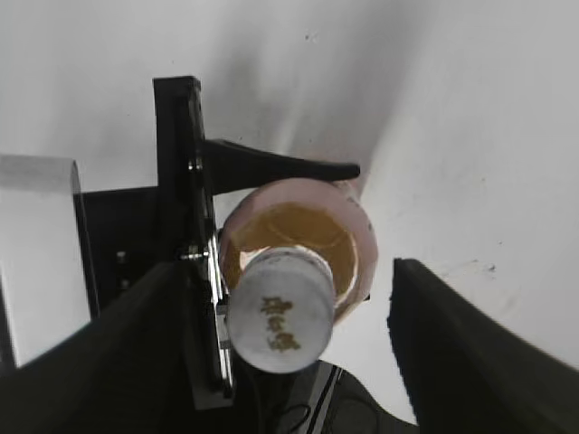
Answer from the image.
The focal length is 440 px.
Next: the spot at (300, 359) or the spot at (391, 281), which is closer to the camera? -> Between the spot at (300, 359) and the spot at (391, 281), the one closer to the camera is the spot at (300, 359).
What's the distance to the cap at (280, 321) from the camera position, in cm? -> The camera sees the cap at (280, 321) at a depth of 11.4 cm.
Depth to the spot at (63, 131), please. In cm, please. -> The spot at (63, 131) lies at roughly 34.3 cm from the camera.
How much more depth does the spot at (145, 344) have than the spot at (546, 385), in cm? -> With the spot at (546, 385) set to zero depth, the spot at (145, 344) sits at 2.6 cm.
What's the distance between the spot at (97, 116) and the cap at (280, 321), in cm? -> The estimated distance from the cap at (280, 321) to the spot at (97, 116) is 28.2 cm.
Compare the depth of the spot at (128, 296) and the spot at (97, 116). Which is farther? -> Given the spot at (128, 296) and the spot at (97, 116), the farther one from the lens is the spot at (97, 116).
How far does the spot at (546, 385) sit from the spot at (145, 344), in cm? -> Taking depth into account, the spot at (145, 344) and the spot at (546, 385) are 7.3 cm apart.
